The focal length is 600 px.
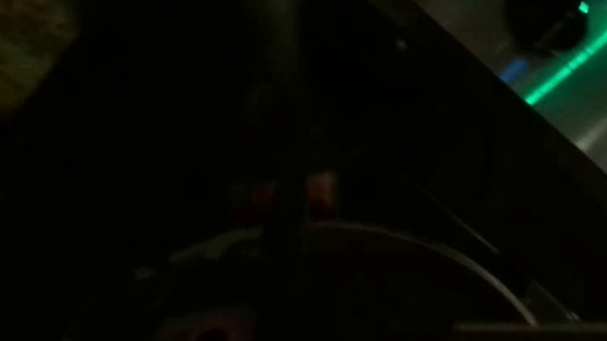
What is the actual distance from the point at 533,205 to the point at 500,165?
0.091 ft

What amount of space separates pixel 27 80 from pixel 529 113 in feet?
0.789

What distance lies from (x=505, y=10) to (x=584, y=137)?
78 millimetres

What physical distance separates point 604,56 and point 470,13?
0.083 meters

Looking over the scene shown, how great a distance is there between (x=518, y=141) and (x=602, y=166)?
49 millimetres

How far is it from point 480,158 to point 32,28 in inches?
8.64

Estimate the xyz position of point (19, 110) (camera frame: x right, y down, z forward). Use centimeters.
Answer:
(-12.8, -2.8, 28.3)

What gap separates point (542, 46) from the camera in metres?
0.291

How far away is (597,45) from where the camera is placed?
12.11 inches

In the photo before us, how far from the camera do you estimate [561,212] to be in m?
0.299

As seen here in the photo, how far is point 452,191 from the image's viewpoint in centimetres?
29.7

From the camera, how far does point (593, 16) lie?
30.9 centimetres

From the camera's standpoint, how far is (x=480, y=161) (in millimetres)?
294

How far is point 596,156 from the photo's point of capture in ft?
0.980

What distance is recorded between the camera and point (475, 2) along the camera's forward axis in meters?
0.292

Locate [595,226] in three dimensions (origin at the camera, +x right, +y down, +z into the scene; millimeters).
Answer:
(152, 29, 301)

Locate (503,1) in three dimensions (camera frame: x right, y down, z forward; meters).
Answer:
(0.103, -0.087, 0.295)

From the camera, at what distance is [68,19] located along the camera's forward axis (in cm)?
27.5
